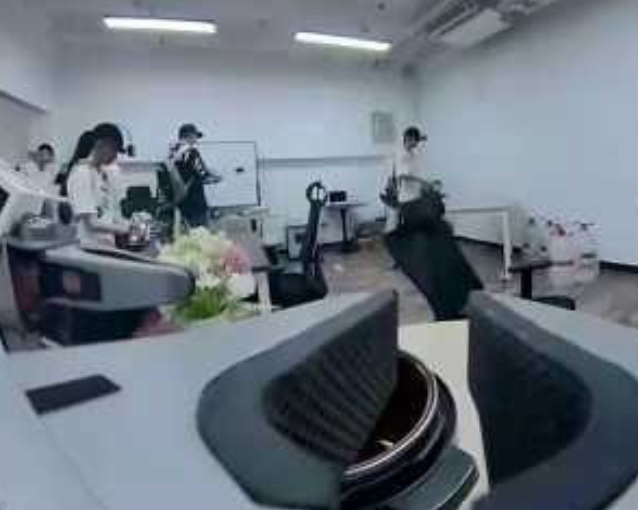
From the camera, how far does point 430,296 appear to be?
1497 millimetres

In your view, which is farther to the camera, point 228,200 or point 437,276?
point 228,200

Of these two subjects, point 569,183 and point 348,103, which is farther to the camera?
point 348,103

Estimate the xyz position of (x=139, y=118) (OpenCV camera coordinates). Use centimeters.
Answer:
(-274.4, -177.1, 458.8)

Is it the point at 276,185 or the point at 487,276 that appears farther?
the point at 276,185

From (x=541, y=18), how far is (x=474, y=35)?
95.6 centimetres

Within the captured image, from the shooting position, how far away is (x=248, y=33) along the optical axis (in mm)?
4290

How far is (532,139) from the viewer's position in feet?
10.173

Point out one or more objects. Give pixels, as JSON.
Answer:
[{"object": "cooker", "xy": [387, 452]}]

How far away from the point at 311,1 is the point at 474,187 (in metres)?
3.552

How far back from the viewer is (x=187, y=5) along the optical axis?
3.617 metres

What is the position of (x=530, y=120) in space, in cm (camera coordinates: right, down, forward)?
(245.9, -148.0, 305.9)

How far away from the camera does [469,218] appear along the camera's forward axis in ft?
15.574

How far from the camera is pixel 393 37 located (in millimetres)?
4232

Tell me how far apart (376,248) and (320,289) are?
3.207 metres

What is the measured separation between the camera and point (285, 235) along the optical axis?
5321 mm

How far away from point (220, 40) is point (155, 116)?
147.4cm

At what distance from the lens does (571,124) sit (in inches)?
99.51
